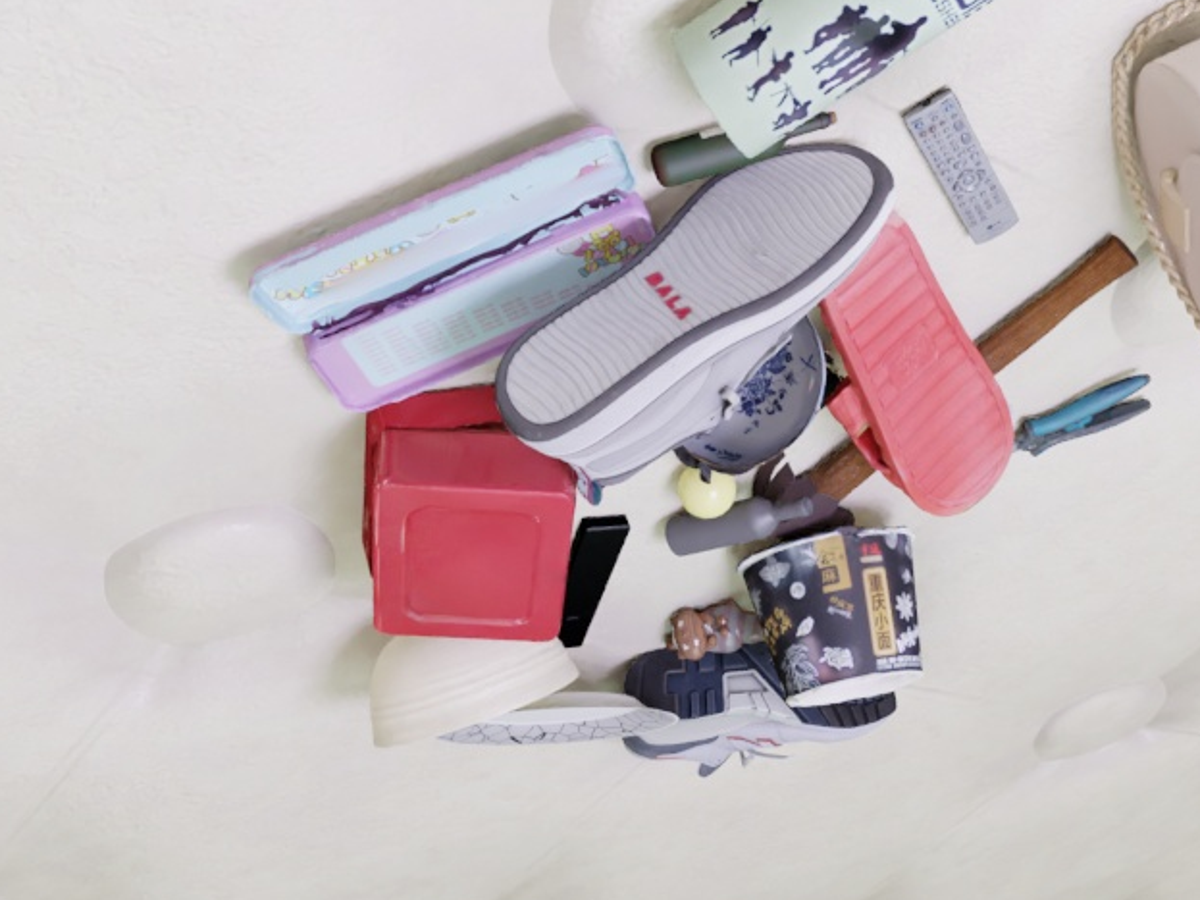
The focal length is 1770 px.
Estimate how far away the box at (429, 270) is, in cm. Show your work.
Edges: (271, 319), (630, 164)
Physical size across the view ≈ 21.7 cm
Apparent size = √((630 - 271)² + (319 - 164)²) = 391 px
Depth = focal length · physical size / apparent size = 1770 · 21.7 / 391 = 98.2 cm
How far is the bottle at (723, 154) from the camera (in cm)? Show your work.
Edges: (650, 164), (835, 122)
Physical size across the view ≈ 10.5 cm
Apparent size = √((835 - 650)² + (164 - 122)²) = 190 px
Depth = focal length · physical size / apparent size = 1770 · 10.5 / 190 = 97.8 cm
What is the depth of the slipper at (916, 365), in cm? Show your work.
Edges: (847, 275), (978, 502)
Physical size across the view ≈ 16.9 cm
Apparent size = √((978 - 847)² + (502 - 275)²) = 262 px
Depth = focal length · physical size / apparent size = 1770 · 16.9 / 262 = 114.2 cm
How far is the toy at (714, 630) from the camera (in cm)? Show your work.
Edges: (664, 638), (760, 621)
Physical size across the view ≈ 7.6 cm
Apparent size = √((760 - 664)² + (638 - 621)²) = 97 px
Depth = focal length · physical size / apparent size = 1770 · 7.6 / 97 = 138.7 cm
